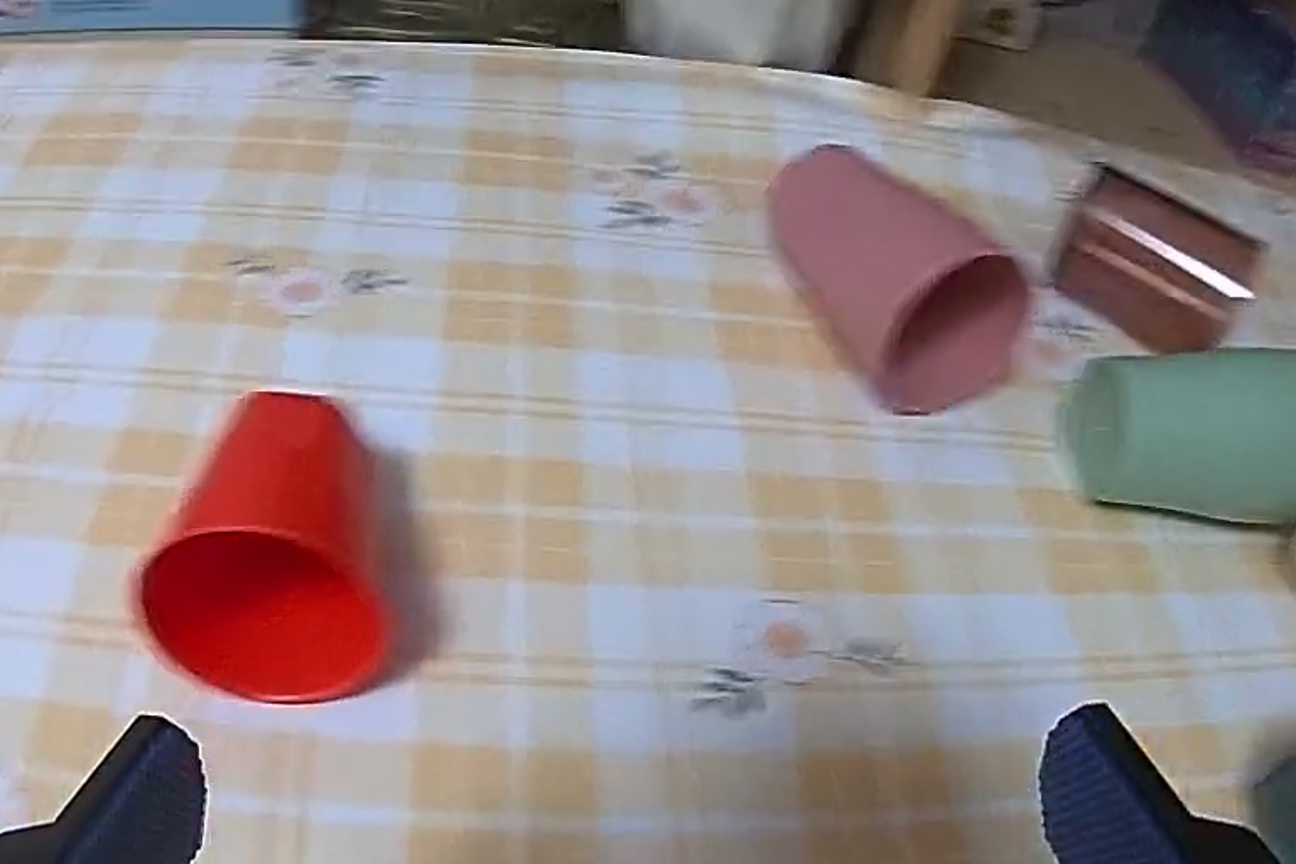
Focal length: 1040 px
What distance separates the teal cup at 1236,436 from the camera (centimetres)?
The z-distance from the camera to the teal cup at 1236,436 is 33.5cm.
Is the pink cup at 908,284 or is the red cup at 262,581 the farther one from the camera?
In this photo, of the pink cup at 908,284 and the red cup at 262,581, the more distant one is the pink cup.
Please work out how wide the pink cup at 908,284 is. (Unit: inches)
The real width of the pink cup at 908,284 is roughly 2.6in.
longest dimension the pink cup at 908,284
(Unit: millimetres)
Tip to tip, the pink cup at 908,284 measures about 121mm.
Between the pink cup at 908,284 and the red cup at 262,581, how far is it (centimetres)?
Measured in 3D, the distance from the red cup at 262,581 to the pink cup at 908,284 is 23.2cm.
